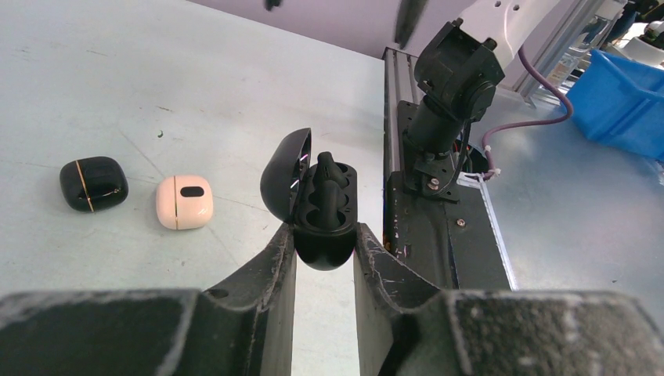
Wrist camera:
Question: What's the pinkish-white case's width (millimeters)?
Answer: 44

